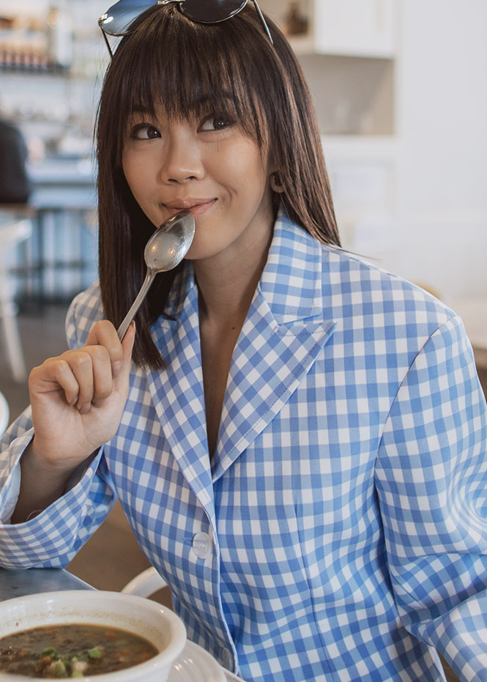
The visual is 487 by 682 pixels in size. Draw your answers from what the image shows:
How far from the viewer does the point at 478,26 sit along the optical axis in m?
4.84

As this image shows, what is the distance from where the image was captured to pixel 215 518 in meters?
1.07

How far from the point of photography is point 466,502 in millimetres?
1034

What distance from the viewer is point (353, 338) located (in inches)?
41.7

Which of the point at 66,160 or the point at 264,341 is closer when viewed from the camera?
the point at 264,341

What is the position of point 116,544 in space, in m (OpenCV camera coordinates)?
(-0.42, 0.66, 3.45)

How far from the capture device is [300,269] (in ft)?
3.67

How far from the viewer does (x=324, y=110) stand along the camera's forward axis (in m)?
4.83

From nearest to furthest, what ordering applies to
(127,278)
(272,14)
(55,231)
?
(127,278), (272,14), (55,231)

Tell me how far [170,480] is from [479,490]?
1.03 feet

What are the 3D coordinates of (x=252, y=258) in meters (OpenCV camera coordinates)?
(0.01, -0.09, 1.20)

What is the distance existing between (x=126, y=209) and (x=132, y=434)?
0.27 meters

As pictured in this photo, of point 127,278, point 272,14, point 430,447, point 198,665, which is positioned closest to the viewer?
point 198,665

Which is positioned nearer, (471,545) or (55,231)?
(471,545)

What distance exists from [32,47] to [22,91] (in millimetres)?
558

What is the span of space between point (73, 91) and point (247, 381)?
11.1m

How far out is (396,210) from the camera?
4.61m

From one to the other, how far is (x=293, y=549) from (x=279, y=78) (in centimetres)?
49

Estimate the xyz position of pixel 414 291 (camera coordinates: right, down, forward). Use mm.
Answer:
(172, -50, 1067)

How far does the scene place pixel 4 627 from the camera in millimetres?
856

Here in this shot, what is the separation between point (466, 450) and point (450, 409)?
4cm

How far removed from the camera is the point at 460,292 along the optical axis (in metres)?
4.98

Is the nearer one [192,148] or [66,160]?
[192,148]
